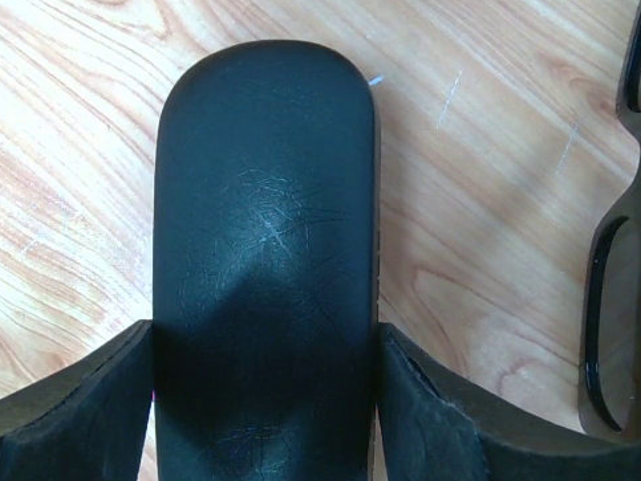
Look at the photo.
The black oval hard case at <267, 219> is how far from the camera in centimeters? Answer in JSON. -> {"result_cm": 12.2}
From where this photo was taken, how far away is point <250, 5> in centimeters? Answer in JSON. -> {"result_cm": 16.0}
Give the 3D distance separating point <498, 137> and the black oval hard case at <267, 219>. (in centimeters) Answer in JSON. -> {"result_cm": 7.4}
